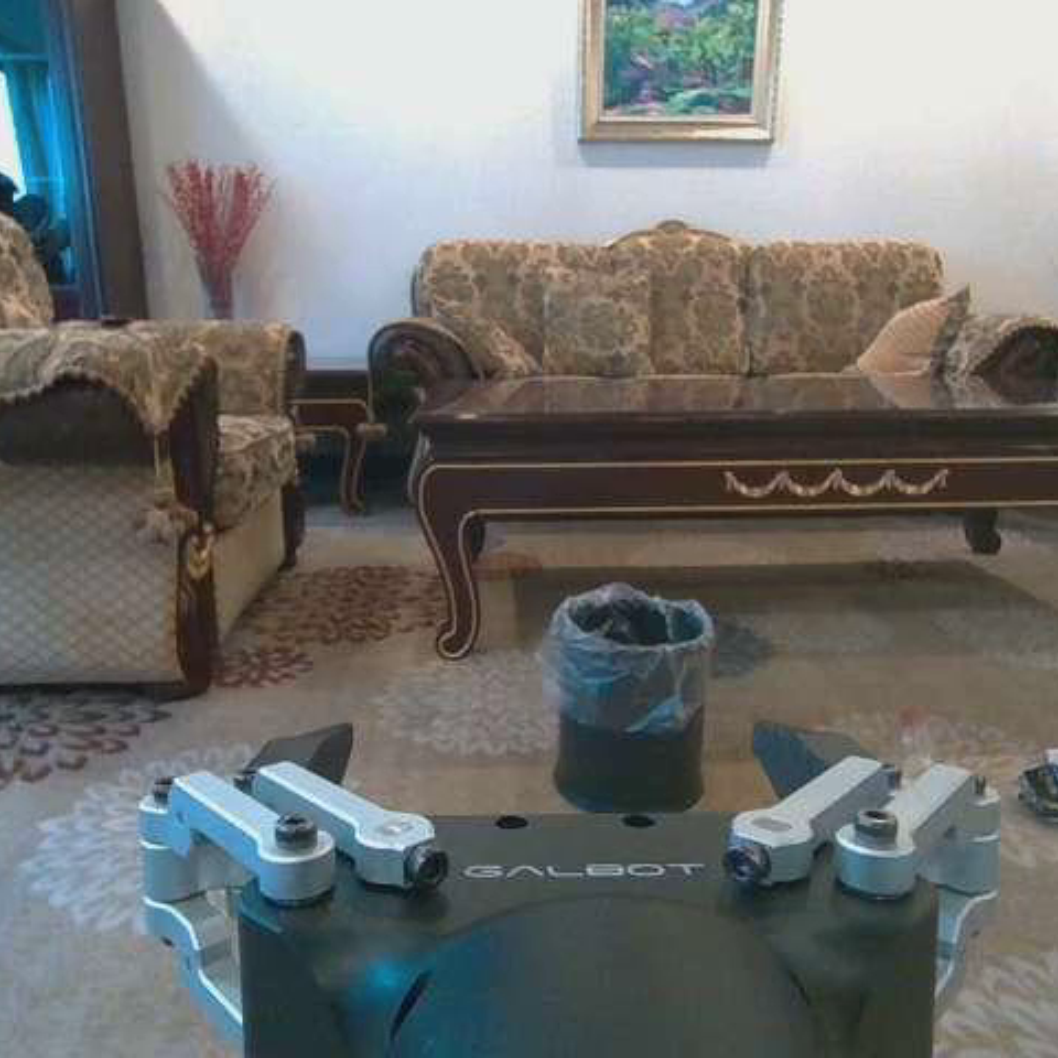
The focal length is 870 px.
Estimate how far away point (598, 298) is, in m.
3.25
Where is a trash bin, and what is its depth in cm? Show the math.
Pixel: (627, 655)
Endpoints: (545, 693), (703, 703)
Size in pixels = √((703 − 545)² + (703 − 693)²) = 158 px
True size ≈ 22.9 cm
Depth = focal length × true size ÷ size in pixels = 870 × 22.9 ÷ 158 = 126.1 cm
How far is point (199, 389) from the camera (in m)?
1.51
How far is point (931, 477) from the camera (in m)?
1.77
